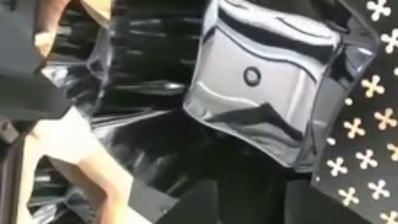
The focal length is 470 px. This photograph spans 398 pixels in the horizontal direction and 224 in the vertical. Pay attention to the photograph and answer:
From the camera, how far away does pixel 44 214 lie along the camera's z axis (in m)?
0.49

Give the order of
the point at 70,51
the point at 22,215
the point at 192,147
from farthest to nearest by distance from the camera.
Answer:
the point at 22,215 → the point at 70,51 → the point at 192,147

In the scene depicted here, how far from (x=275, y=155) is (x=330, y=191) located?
0.92 inches

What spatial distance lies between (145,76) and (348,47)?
0.08m

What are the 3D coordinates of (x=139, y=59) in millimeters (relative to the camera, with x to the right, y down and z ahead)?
(-22, -20, 181)

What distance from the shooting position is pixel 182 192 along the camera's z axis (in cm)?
16.5

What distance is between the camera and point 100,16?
406mm

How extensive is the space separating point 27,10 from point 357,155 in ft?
1.23

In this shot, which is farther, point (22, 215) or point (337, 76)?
point (22, 215)

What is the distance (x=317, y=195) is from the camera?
0.09 m

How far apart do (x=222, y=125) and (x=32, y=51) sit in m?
0.10

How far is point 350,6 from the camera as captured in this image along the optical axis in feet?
0.48

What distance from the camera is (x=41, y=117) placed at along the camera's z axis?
0.25 m

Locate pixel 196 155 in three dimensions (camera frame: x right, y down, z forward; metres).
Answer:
(-0.001, 0.016, 0.174)

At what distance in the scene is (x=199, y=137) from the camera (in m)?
0.18

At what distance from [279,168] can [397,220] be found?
4.2 cm

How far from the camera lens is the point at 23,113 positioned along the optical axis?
9.72 inches

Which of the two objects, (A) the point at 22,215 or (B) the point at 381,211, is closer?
(B) the point at 381,211

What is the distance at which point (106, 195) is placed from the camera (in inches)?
18.25

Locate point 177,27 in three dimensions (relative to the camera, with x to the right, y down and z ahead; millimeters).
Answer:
(-8, -32, 178)

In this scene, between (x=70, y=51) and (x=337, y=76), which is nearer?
(x=337, y=76)

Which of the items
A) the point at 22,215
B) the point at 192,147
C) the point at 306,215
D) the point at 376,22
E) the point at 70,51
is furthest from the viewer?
the point at 22,215

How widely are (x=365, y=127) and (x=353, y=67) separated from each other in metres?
0.02
